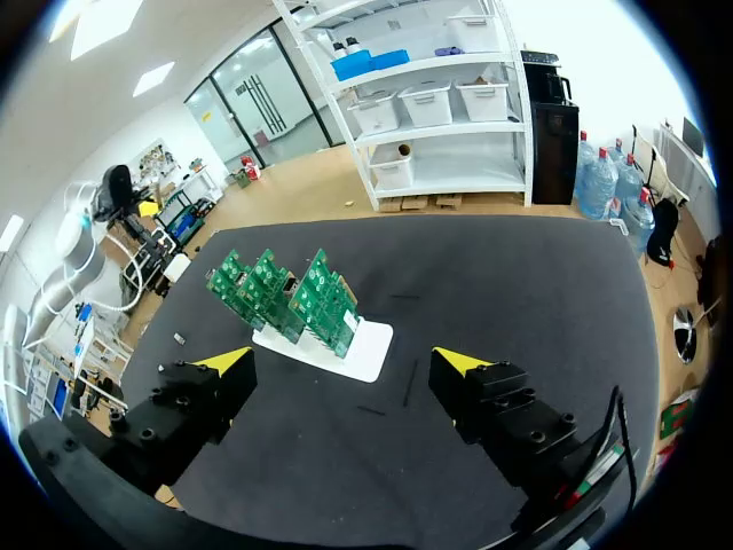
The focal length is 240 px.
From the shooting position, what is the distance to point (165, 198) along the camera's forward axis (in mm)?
3009

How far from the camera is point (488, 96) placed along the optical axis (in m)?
0.885

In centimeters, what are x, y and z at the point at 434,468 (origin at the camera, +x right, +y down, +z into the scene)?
(8.2, 20.0, 16.7)

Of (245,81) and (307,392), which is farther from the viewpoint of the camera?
(245,81)

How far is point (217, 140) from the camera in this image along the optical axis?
3.716 meters

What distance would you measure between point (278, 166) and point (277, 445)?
13.688ft

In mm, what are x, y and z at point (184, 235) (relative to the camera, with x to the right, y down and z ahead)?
(-2648, -507, 3168)

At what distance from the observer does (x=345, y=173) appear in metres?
2.484

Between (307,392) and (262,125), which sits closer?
(307,392)

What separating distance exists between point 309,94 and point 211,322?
3.408 metres

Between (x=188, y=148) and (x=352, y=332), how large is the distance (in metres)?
4.890

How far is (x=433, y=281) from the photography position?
12.84 inches

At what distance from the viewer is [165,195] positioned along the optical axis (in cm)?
299.5

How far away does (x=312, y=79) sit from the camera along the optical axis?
2.513 meters

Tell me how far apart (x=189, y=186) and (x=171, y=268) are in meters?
2.951

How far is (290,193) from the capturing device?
2694 millimetres

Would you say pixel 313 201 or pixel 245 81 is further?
pixel 245 81

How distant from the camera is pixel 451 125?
1088mm

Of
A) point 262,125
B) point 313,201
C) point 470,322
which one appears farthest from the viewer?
point 262,125

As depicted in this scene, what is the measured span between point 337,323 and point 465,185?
57.72 inches

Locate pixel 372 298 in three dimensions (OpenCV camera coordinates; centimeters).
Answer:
(3.1, 4.5, 34.9)

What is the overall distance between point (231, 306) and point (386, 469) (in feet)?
0.901

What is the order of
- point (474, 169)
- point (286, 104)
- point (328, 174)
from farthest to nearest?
1. point (286, 104)
2. point (328, 174)
3. point (474, 169)
